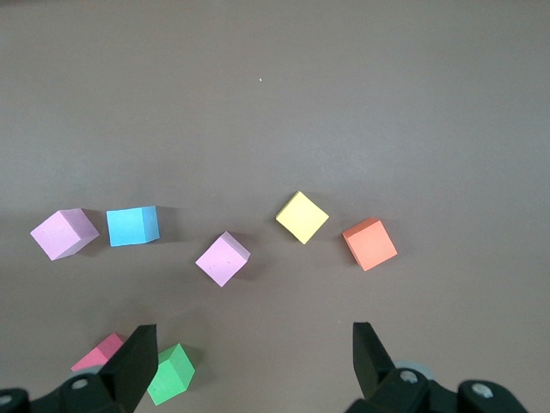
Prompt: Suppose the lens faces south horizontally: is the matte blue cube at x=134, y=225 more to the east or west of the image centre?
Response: east

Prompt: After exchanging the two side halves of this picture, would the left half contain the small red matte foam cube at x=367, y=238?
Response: yes

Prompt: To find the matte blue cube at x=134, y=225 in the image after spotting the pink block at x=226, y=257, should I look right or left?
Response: left

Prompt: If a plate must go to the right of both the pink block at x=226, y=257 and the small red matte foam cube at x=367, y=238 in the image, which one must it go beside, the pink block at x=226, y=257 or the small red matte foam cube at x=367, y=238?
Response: the small red matte foam cube

